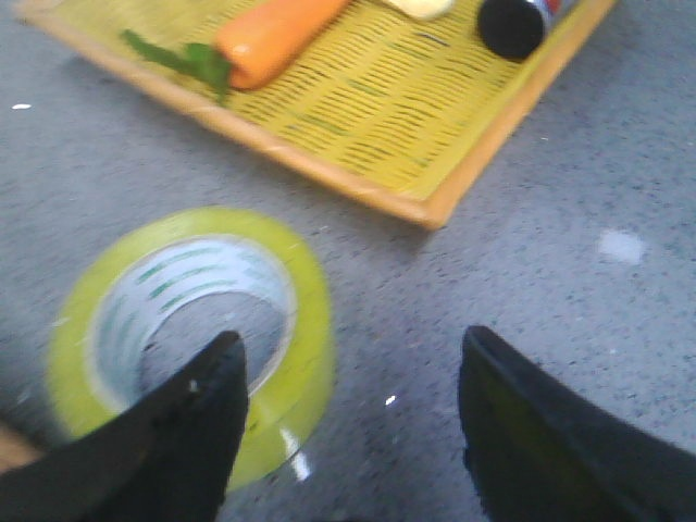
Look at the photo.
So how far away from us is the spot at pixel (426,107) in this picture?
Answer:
13.2 in
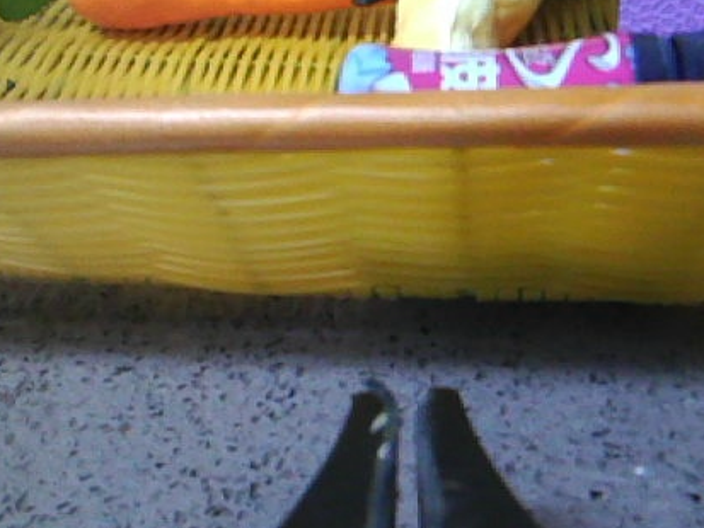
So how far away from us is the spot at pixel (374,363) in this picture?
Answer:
7.2 in
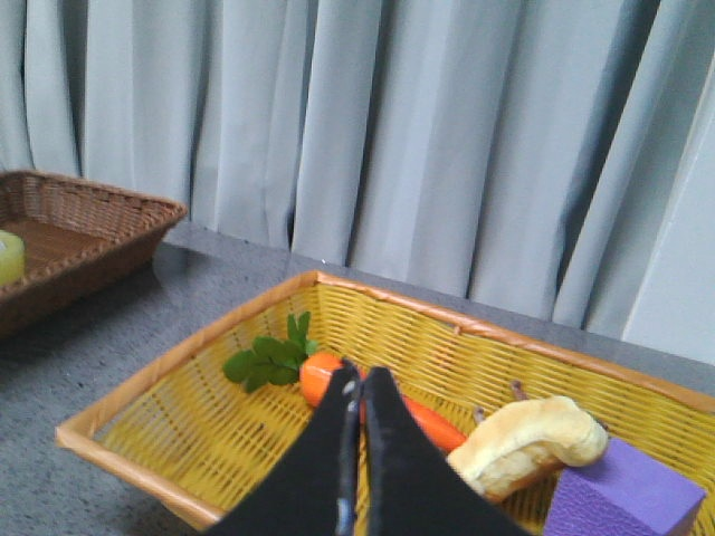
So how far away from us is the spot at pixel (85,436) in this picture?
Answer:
11.3 in
